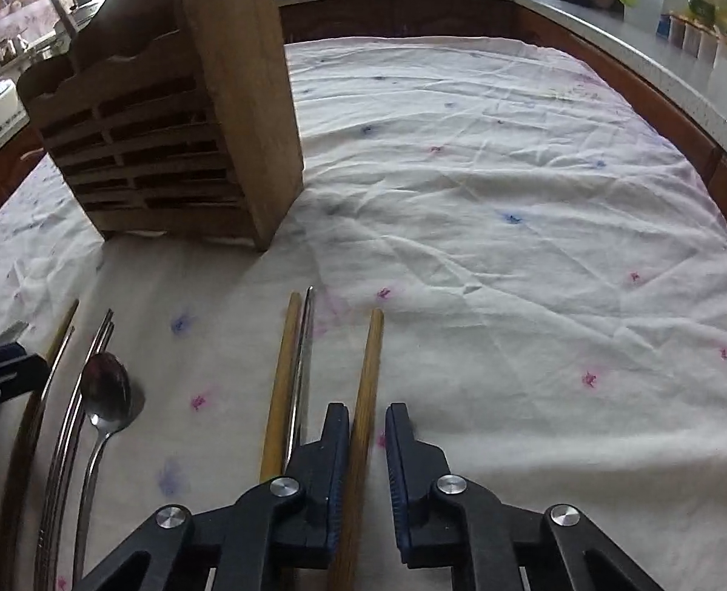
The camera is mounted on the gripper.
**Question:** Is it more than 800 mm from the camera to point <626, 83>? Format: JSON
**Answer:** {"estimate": false}

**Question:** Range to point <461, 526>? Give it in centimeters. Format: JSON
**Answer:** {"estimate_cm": 6.2}

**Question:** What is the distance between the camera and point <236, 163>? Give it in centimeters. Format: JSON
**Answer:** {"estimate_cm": 14.9}

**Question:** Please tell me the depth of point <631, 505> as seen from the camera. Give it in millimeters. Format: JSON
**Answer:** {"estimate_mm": 90}

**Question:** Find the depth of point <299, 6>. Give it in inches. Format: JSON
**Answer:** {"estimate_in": 34.7}

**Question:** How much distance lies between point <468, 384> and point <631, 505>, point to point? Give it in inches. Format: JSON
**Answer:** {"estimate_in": 3.1}

